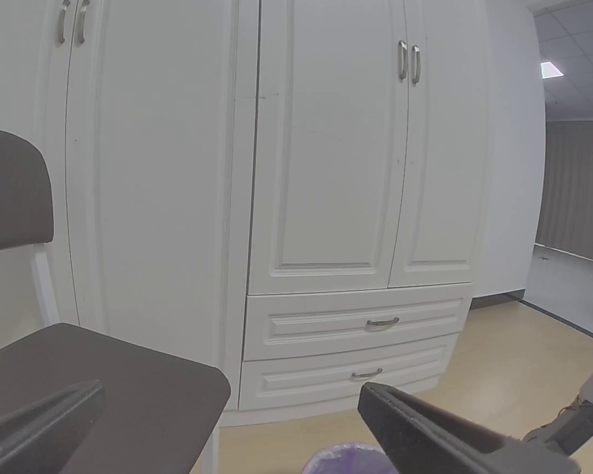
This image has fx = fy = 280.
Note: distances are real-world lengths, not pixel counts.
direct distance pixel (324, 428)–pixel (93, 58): 114.8 cm.
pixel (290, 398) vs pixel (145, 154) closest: Pixel (145, 154).
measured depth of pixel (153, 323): 57.0 cm.
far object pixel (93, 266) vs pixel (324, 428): Pixel (324, 428).
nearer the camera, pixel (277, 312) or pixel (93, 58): Pixel (93, 58).
